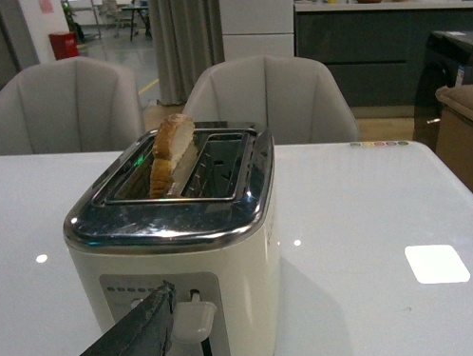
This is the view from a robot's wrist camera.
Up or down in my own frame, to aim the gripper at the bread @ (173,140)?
It's down.
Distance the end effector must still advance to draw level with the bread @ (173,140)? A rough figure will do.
That'd be 9 inches.
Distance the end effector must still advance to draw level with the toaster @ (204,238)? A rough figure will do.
That'd be 5 inches.
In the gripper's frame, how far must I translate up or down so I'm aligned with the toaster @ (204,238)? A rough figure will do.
Shift 3 inches down.
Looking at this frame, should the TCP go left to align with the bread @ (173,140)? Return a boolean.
True
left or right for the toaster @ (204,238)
From what I can see, left.
